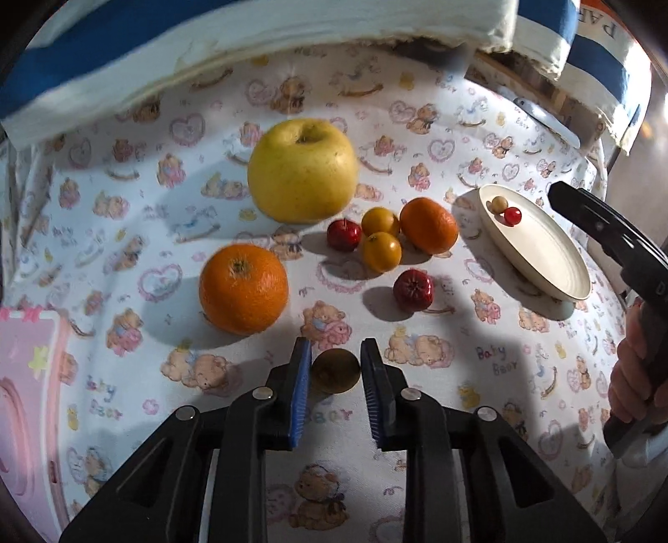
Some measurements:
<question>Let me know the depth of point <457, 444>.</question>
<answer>Roughly 2.5 in.</answer>
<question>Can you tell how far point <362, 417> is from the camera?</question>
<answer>Roughly 4.7 in.</answer>
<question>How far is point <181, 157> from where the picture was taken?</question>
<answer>Roughly 7.4 in.</answer>
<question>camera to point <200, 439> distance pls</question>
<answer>Roughly 2.4 in.</answer>
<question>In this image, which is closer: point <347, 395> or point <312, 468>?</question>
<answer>Point <312, 468>.</answer>
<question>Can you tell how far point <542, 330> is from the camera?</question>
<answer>Roughly 6.8 in.</answer>
